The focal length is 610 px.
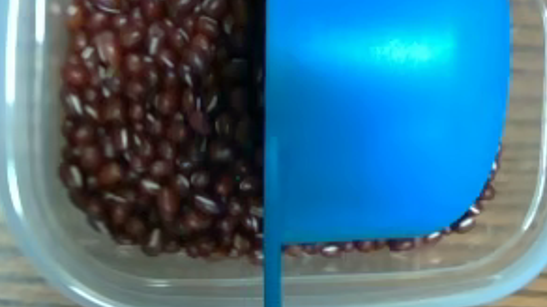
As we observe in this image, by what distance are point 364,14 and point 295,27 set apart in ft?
0.04

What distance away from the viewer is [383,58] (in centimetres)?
11.0

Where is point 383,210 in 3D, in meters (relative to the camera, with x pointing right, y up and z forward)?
(0.022, -0.011, 0.119)

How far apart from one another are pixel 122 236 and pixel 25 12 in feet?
0.20

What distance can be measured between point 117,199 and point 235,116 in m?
0.04

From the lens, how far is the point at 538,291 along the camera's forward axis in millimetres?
263

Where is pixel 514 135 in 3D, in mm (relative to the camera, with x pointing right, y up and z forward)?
(102, 7, 252)

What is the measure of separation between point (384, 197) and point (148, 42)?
8.1cm

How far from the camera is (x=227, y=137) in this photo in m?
0.17

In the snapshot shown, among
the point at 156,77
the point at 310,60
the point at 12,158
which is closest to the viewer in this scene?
the point at 310,60

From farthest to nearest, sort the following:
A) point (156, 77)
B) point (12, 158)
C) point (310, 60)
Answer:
1. point (156, 77)
2. point (12, 158)
3. point (310, 60)

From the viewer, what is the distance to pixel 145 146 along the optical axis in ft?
0.54

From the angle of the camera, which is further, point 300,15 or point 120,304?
point 120,304

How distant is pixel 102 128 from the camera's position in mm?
163

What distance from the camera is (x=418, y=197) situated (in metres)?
0.12

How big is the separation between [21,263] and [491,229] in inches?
7.12

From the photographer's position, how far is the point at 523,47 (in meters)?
0.19

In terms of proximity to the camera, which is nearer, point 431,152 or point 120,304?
point 431,152

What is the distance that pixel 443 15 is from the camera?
0.366 ft

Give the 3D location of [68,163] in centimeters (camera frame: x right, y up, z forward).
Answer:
(-5.3, -0.3, 15.9)

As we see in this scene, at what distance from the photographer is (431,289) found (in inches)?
6.57

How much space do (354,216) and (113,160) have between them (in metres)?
0.07
